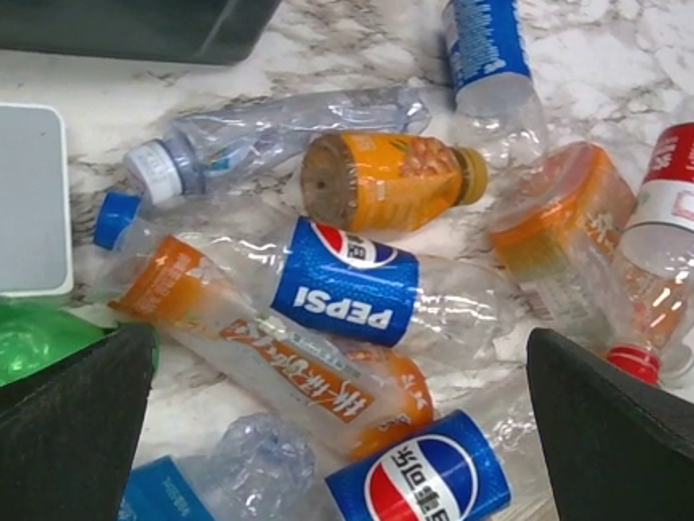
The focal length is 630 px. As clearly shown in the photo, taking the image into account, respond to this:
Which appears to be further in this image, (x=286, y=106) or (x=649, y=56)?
(x=649, y=56)

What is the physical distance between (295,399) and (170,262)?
0.095 meters

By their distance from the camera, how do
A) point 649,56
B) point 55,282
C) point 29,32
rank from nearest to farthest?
1. point 55,282
2. point 29,32
3. point 649,56

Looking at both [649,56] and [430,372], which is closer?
[430,372]

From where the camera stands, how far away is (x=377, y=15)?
0.478m

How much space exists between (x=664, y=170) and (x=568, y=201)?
0.080 m

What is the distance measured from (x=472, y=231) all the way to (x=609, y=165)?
112 mm

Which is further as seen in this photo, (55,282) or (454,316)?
(454,316)

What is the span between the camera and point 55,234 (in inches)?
12.29

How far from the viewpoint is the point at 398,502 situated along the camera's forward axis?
0.929ft

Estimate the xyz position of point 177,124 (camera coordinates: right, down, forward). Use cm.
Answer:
(-8.9, -7.1, 33.2)

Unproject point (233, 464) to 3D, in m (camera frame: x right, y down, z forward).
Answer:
(-0.049, 0.088, 0.274)

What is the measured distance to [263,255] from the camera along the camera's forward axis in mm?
326

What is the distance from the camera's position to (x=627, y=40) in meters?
0.601

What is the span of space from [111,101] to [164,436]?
0.637ft

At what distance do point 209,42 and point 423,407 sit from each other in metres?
0.240

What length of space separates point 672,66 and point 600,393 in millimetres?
630

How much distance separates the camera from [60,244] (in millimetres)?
312

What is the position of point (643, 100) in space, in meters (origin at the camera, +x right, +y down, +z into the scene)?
(0.280, -0.151, 0.582)

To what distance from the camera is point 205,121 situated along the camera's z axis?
1.083 ft

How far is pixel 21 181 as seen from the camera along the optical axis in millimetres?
314

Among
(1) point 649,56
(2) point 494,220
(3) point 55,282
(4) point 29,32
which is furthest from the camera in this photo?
(1) point 649,56

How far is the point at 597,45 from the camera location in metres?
0.579
